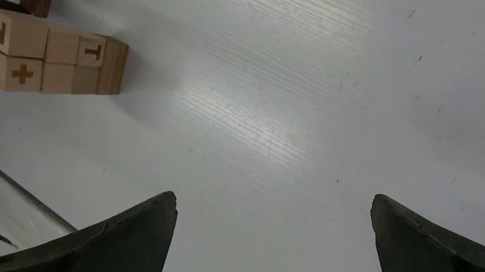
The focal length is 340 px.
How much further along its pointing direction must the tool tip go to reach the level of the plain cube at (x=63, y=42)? 196 millimetres
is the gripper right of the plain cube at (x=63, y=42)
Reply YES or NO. YES
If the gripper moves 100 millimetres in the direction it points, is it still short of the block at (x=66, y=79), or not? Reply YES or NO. YES
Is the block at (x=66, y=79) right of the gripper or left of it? Left
